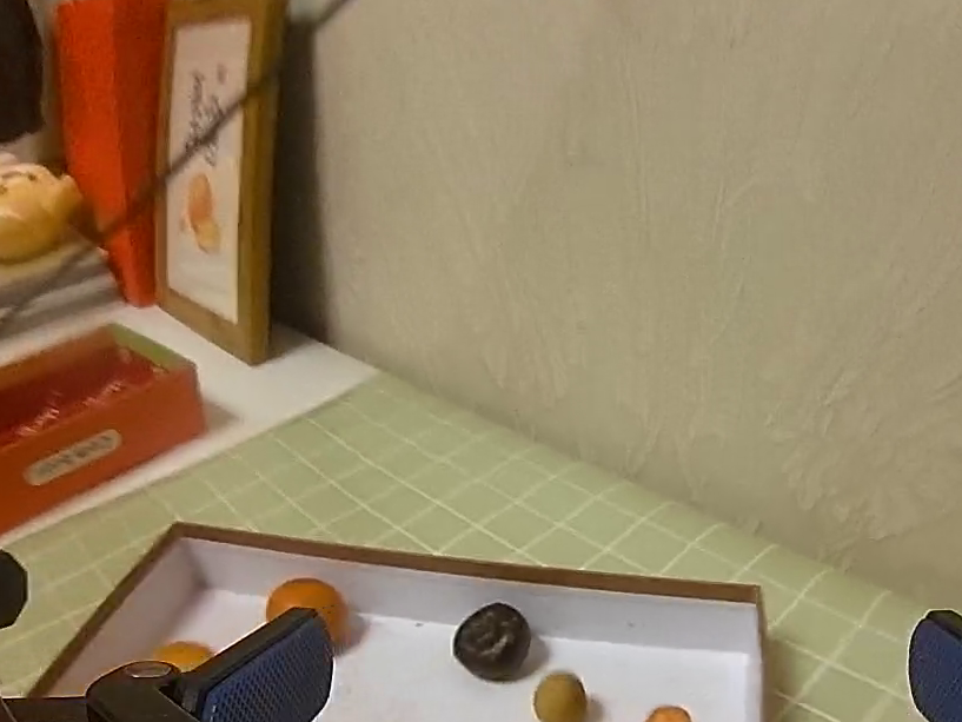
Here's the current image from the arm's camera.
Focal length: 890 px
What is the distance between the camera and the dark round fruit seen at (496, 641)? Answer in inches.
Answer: Roughly 16.4 in from the viewpoint.
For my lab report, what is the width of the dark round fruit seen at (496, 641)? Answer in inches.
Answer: About 1.4 in.
